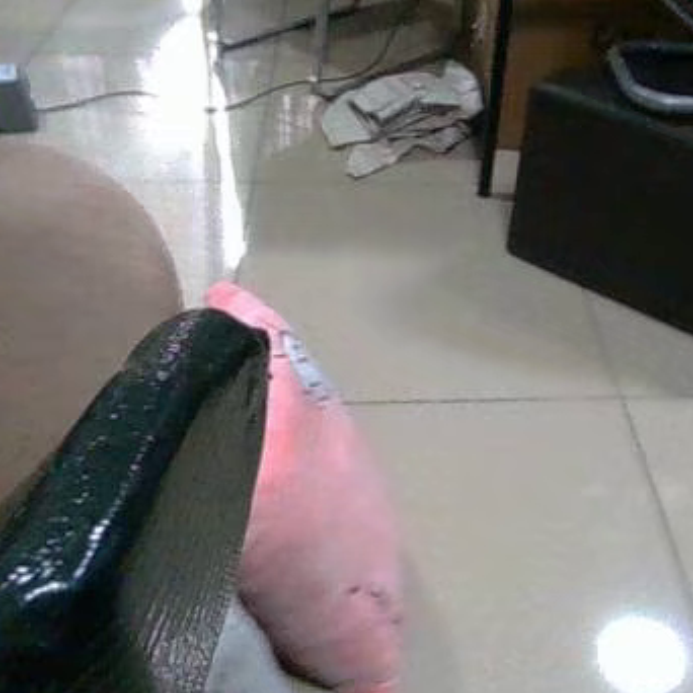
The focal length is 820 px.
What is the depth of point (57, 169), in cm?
77.2
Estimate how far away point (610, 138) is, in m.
1.077
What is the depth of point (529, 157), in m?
1.173
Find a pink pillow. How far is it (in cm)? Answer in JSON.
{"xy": [319, 564], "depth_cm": 62.0}
